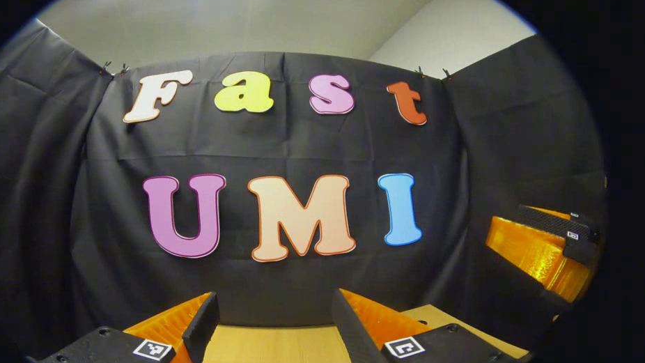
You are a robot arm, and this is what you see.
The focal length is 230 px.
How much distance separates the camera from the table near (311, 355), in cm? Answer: 44.7 cm.
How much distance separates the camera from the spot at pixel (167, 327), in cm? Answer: 6.2 cm.
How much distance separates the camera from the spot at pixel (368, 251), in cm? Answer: 70.3 cm.
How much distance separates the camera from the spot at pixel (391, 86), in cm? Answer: 87.7 cm.
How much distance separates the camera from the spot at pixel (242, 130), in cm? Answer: 67.1 cm.
